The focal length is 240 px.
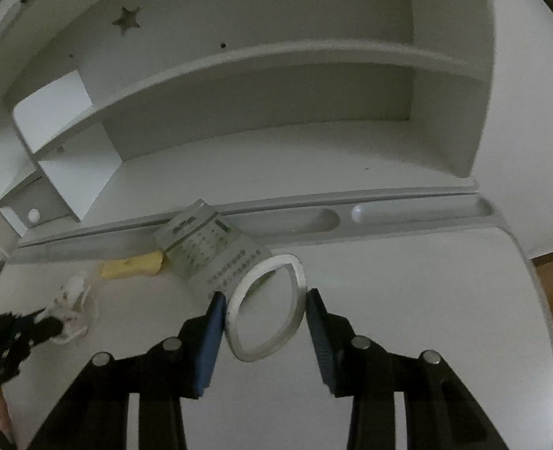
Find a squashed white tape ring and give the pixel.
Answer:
[297, 292]

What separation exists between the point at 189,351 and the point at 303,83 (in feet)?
1.037

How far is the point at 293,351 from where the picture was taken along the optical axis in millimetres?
120

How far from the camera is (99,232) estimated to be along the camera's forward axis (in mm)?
232

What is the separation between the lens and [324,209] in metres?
0.191

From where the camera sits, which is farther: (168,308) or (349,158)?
(349,158)

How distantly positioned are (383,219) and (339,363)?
0.134 m

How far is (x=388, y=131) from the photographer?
0.893 feet

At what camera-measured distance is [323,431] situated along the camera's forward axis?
0.086 m

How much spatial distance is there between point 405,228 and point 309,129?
192 millimetres

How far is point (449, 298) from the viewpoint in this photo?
12.1cm

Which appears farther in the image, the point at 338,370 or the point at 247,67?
the point at 247,67

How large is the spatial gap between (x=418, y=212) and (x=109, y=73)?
0.428 meters

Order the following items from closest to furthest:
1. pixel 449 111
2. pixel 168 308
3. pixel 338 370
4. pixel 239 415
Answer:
pixel 338 370 → pixel 239 415 → pixel 168 308 → pixel 449 111

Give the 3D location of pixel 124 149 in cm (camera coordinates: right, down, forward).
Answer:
(-25.3, -13.2, 33.3)

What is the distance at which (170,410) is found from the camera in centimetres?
4.2

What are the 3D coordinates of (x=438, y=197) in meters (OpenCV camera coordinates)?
(0.147, -0.027, 0.182)

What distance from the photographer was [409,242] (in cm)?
15.6
